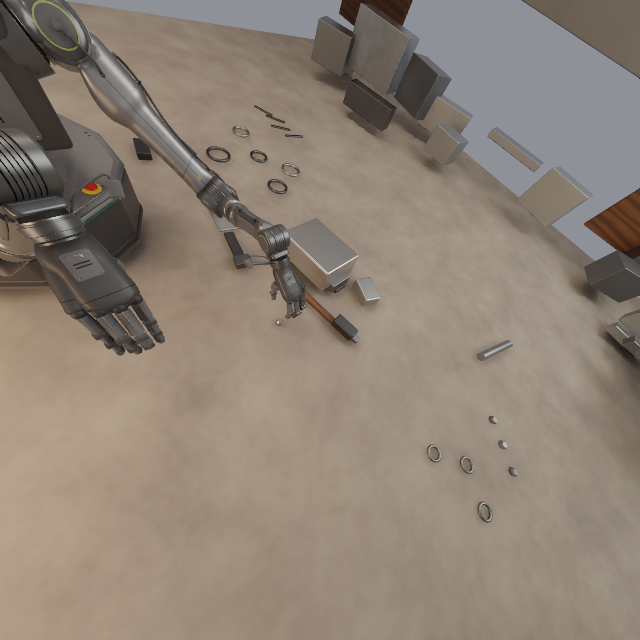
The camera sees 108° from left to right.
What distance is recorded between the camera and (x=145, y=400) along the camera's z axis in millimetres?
714

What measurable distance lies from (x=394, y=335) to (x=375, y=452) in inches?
20.17

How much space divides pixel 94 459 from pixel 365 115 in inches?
104.40

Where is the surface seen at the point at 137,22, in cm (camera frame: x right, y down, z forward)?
(-133.1, -217.0, 169.9)

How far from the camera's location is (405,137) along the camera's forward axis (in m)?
2.23

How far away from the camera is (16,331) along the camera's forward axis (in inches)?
27.38

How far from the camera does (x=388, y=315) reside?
1.16 metres

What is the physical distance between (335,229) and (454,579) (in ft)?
4.95

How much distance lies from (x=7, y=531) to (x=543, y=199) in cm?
315.5

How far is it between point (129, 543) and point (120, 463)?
187mm

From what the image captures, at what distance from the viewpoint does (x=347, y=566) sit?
681mm

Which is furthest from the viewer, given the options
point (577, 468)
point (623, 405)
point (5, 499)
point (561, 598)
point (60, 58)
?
point (623, 405)

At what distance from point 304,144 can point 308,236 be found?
3.384 feet

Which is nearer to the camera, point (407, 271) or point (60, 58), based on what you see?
point (60, 58)

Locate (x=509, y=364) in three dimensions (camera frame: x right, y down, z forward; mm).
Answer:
(1028, 241, 1264)

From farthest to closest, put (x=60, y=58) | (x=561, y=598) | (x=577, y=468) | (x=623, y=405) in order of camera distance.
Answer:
(x=623, y=405), (x=577, y=468), (x=561, y=598), (x=60, y=58)

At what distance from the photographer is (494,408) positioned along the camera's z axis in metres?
1.10

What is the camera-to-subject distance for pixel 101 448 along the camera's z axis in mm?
637

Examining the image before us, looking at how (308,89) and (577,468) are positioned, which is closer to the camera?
(577,468)

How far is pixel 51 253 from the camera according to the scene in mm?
316

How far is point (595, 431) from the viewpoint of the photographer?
48.49 inches

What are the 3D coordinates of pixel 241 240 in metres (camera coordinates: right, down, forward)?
(-0.370, -0.374, 1.097)

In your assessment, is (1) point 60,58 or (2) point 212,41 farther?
(2) point 212,41
